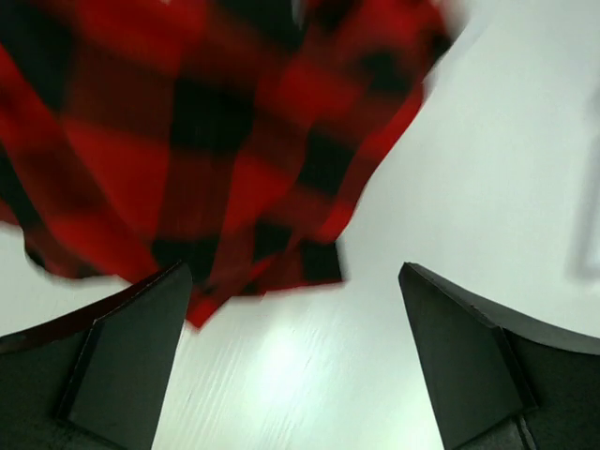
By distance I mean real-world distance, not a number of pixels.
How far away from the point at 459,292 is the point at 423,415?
26.2 cm

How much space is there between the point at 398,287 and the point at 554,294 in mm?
163

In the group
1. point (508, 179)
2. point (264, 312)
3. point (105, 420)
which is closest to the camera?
point (105, 420)

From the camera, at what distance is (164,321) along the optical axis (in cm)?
12.2

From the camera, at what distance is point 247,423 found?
299 millimetres

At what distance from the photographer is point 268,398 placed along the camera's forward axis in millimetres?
305

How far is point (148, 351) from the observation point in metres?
0.109

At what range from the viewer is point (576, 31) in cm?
41.5

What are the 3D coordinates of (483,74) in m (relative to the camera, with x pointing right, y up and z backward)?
(0.194, 0.165, -0.387)

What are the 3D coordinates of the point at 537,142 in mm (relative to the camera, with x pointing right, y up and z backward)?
(250, 91, -383)

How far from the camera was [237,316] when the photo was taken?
12.26 inches

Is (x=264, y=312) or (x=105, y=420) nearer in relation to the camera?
(x=105, y=420)

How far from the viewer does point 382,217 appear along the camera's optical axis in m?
0.344

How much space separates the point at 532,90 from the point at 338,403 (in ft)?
1.250

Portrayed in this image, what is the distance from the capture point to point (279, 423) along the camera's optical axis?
0.994 ft

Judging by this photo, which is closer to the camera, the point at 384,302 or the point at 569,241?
the point at 384,302

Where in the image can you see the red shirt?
[188, 141]

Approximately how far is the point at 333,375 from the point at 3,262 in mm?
287
